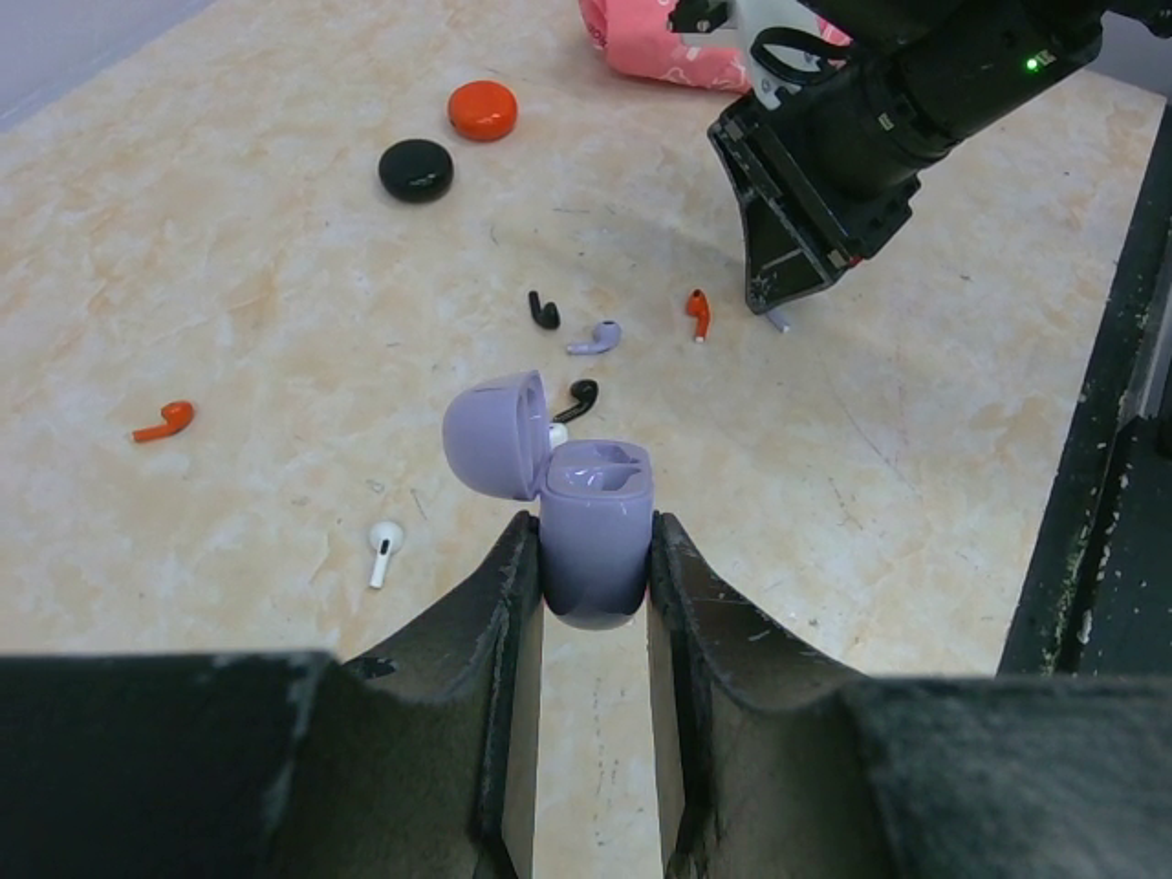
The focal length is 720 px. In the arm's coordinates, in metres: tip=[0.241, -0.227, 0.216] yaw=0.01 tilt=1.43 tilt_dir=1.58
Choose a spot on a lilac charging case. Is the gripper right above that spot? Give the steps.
Lilac charging case: at (599, 500)
Where the gripper would land: (599, 532)
Error right in the image ≈ 0.000 m
Error up in the image ≈ -0.008 m, ignoring height (the point only appears above the landing spot because of the viewpoint)
Image right, in the arm's axes = (cos(yaw), sin(yaw)) = (cos(0.01), sin(0.01)) = (1.000, 0.010)
Image up, in the arm's axes = (-sin(yaw), cos(yaw)) = (-0.010, 1.000)
Move = error right × image right + error up × image up = 0.000 × (1.000, 0.010) + (-0.008) × (-0.010, 1.000) = (0.000, -0.008) m
Target = tip + move = (0.241, -0.227) + (0.000, -0.008) = (0.241, -0.235) m
Length of the move = √(0.000² + (-0.008)²) = 0.008 m
Lined up (within 0.02 m)? 0.008 < 0.02, so yes
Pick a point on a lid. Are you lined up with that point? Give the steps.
Lid: at (497, 434)
Where the gripper would land: (599, 532)
Error right in the image ≈ -0.017 m
Error up in the image ≈ 0.002 m
Image right, in the arm's axes = (cos(yaw), sin(yaw)) = (cos(0.01), sin(0.01)) = (1.000, 0.010)
Image up, in the arm's axes = (-sin(yaw), cos(yaw)) = (-0.010, 1.000)
Move = error right × image right + error up × image up = -0.017 × (1.000, 0.010) + 0.002 × (-0.010, 1.000) = (-0.017, 0.002) m
Target = tip + move = (0.241, -0.227) + (-0.017, 0.002) = (0.224, -0.225) m
Length of the move = √((-0.017)² + 0.002²) = 0.017 m
Lined up (within 0.02 m)? 0.017 < 0.02, so yes
